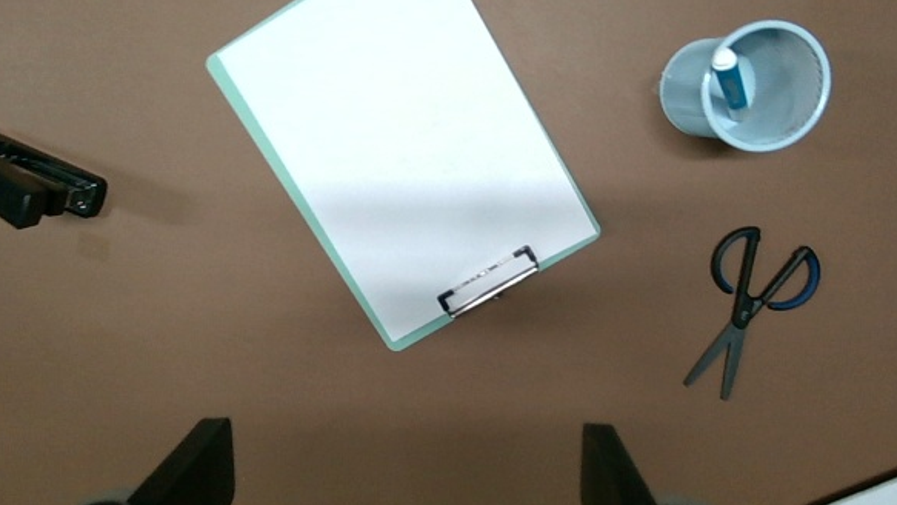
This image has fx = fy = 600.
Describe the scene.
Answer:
A clipboard with blank white paper lies on a brown surface, with a pair of dark scissors and a light-coloured cup to its right. The cup holds a small blue item with a white cap. A black object is partly visible at the left edge, and dark gripper fingers show at the bottom.
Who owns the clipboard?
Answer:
Can't tell from the photo.
offset fingertips→the blue marker at (x=730, y=80), gripper frame, all three axes
Answer:
210 mm to the right; 128 mm up; 268 mm forward
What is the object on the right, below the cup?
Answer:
Scissors
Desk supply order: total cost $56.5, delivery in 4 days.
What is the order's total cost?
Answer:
$56.5
